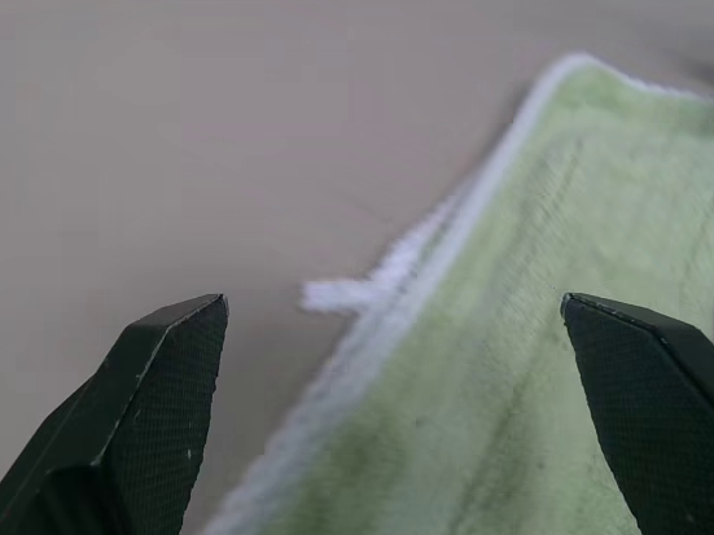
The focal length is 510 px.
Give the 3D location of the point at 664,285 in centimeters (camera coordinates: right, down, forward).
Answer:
(11.2, 0.7, 18.7)

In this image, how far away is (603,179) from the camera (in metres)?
0.210

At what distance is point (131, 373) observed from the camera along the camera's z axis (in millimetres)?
65

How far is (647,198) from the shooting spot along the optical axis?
0.208m

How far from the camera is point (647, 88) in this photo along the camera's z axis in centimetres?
25.0

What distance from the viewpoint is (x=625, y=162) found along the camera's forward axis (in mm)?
218

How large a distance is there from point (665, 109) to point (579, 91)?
1.68 inches

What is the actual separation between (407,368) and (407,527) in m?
0.046

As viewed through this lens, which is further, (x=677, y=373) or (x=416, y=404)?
(x=416, y=404)

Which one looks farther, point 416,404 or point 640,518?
point 416,404

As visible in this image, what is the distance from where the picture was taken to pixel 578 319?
0.100 meters

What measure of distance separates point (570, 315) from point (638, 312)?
1.9 centimetres

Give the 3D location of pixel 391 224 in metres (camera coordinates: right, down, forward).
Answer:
(0.013, -0.016, 0.194)

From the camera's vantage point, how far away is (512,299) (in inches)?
6.82

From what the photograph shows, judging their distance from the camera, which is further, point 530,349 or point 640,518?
point 530,349

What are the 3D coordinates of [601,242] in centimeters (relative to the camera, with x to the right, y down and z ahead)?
(9.1, -0.9, 19.1)

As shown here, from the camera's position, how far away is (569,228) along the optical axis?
193 millimetres

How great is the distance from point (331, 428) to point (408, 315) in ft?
0.152

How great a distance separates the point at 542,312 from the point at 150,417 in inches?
5.44

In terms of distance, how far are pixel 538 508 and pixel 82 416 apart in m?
0.119

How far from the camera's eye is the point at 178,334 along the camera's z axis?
0.077 m

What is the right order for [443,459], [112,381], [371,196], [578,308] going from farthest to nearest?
1. [371,196]
2. [443,459]
3. [578,308]
4. [112,381]

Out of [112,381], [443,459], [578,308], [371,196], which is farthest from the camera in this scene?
[371,196]
